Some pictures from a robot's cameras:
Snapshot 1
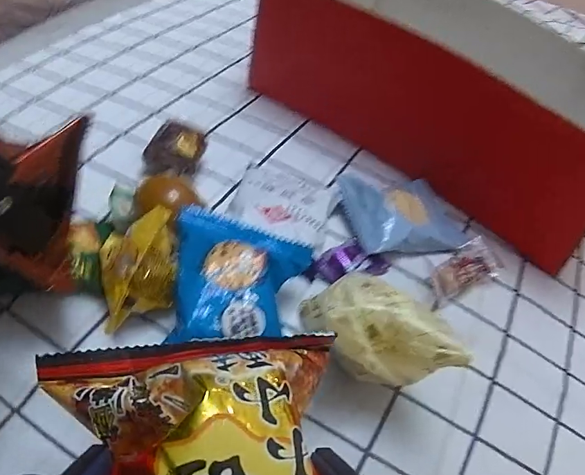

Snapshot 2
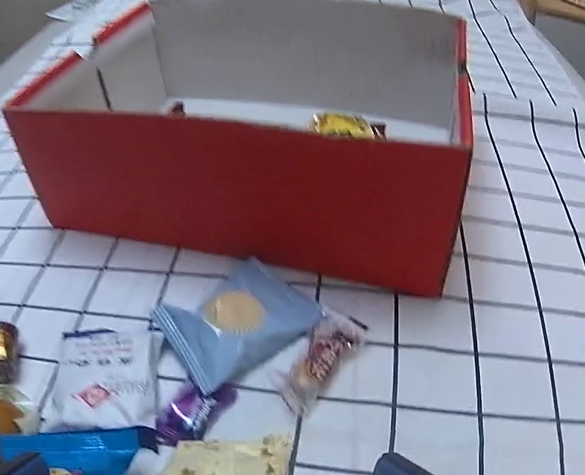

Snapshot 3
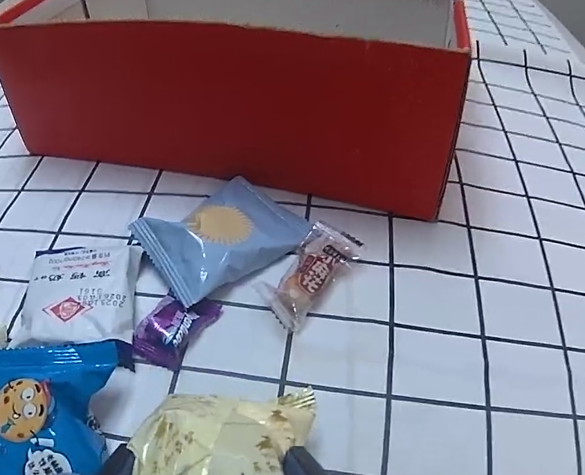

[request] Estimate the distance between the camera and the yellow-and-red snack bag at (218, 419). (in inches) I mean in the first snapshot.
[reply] 4.6 inches
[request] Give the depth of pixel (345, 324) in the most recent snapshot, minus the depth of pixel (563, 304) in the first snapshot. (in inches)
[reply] -3.1 inches
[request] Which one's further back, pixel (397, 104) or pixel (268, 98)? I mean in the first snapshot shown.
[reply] pixel (268, 98)
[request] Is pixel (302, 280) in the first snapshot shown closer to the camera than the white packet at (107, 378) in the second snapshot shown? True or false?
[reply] false
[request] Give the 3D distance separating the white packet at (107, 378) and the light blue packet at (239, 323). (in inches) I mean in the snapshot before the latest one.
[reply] 3.0 inches
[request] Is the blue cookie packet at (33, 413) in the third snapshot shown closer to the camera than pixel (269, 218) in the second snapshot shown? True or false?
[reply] true
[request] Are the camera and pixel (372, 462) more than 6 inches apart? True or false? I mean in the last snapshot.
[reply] true
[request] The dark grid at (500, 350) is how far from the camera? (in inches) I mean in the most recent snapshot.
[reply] 9.3 inches
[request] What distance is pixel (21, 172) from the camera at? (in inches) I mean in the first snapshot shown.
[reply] 7.5 inches
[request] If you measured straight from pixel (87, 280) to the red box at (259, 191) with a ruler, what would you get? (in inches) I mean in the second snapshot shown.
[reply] 5.3 inches
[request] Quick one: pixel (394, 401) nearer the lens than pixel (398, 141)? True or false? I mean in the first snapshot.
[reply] true
